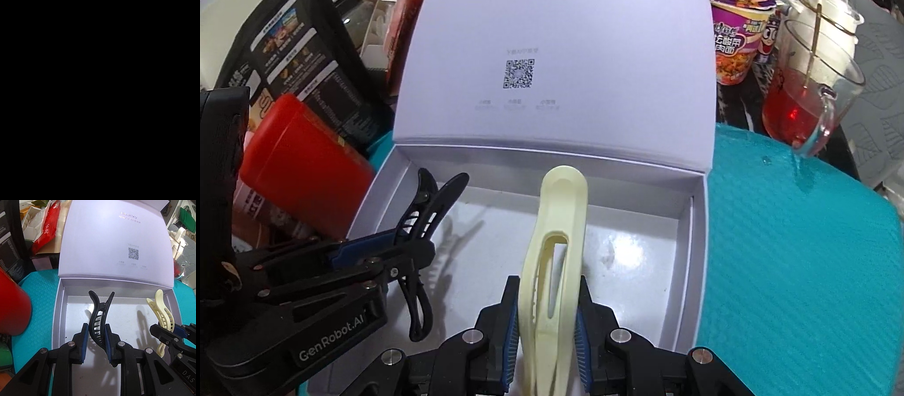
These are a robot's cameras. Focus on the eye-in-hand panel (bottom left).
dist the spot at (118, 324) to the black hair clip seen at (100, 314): 5.3 cm
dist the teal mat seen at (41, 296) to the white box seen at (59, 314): 7.8 cm
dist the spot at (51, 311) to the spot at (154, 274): 19.7 cm
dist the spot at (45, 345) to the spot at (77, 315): 8.2 cm
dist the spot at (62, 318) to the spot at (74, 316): 2.6 cm
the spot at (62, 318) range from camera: 13.3 cm
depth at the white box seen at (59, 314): 12.0 cm
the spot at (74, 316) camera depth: 15.5 cm
